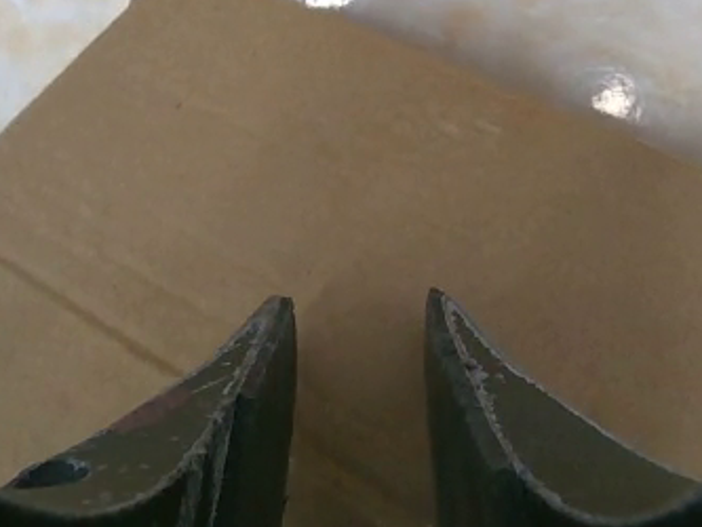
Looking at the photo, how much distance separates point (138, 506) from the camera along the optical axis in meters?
0.061

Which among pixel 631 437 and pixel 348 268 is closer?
pixel 631 437

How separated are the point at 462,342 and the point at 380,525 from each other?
4.3cm

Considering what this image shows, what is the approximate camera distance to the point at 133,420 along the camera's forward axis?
0.300 feet

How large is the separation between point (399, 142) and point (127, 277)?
0.063m

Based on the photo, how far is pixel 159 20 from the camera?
201mm

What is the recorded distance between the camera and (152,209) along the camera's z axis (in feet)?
0.583

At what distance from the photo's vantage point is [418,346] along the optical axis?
15.8cm

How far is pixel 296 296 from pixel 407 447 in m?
0.037

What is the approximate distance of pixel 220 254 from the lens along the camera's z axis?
0.171 m

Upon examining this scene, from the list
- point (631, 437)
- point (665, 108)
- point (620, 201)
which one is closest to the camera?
point (631, 437)

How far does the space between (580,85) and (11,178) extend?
0.478ft

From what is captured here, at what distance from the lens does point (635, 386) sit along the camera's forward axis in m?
0.146

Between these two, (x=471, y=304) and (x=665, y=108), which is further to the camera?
(x=665, y=108)

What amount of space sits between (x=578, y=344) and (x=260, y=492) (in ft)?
0.240

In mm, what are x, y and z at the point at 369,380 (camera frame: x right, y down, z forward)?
(4, 22, 156)

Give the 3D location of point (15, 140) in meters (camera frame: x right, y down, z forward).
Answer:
(-0.077, -0.029, 0.191)

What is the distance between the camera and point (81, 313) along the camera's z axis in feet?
0.555

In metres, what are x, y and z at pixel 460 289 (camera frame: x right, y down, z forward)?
(0.021, 0.005, 0.159)

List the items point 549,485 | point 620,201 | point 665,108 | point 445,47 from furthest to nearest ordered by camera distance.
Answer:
point 445,47, point 665,108, point 620,201, point 549,485

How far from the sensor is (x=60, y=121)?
0.191m
